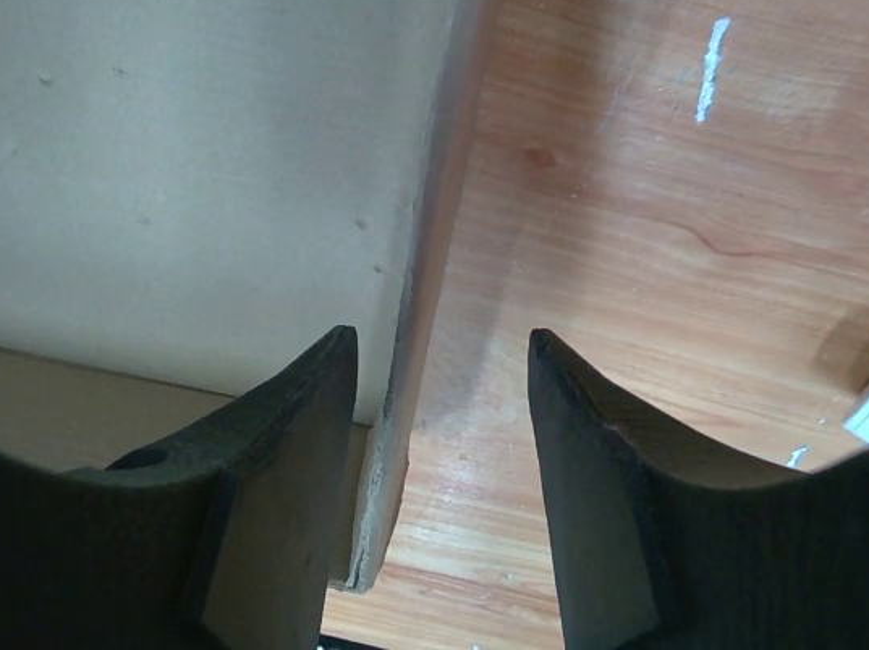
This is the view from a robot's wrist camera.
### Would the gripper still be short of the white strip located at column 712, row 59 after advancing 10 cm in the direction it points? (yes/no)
no

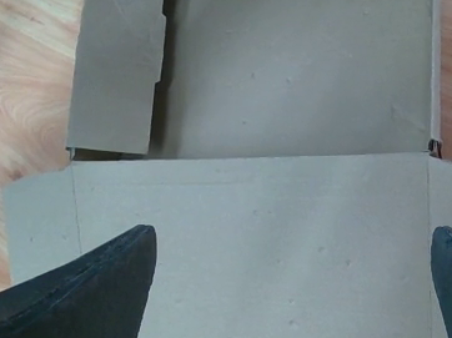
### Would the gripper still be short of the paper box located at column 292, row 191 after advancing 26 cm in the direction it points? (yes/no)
no

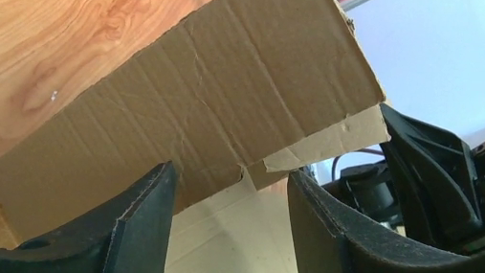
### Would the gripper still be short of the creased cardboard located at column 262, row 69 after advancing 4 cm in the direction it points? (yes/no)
no

